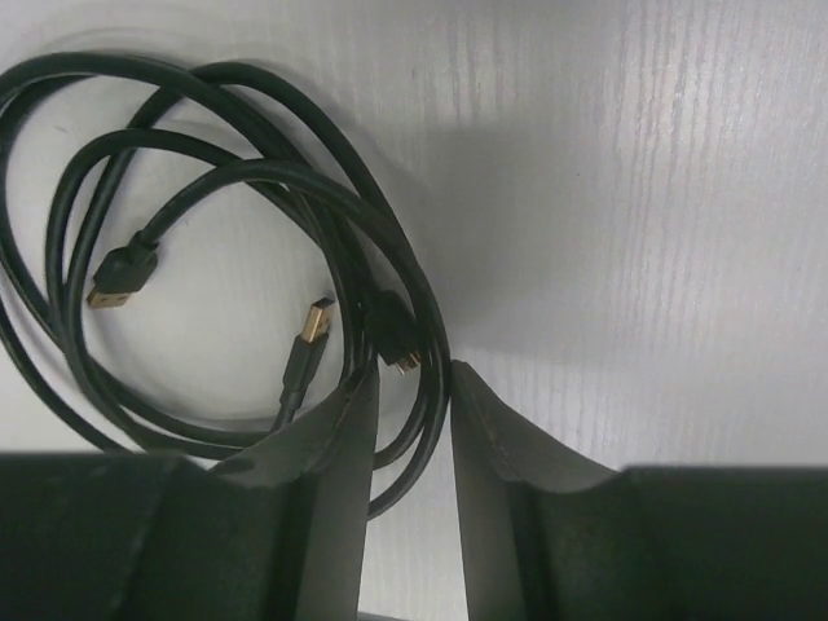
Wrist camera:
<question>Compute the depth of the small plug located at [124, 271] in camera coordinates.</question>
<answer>0.161 metres.</answer>
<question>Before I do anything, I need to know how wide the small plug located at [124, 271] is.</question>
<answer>0.014 metres.</answer>
